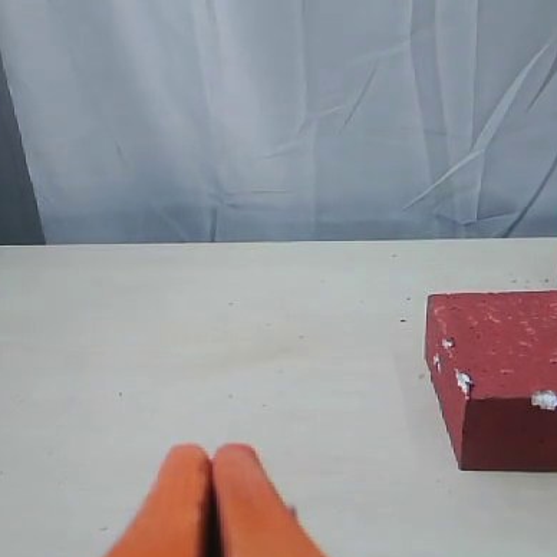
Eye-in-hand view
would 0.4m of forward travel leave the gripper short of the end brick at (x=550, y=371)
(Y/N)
N
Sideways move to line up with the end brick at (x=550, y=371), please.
0.190m right
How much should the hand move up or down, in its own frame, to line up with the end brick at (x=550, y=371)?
0.097m down
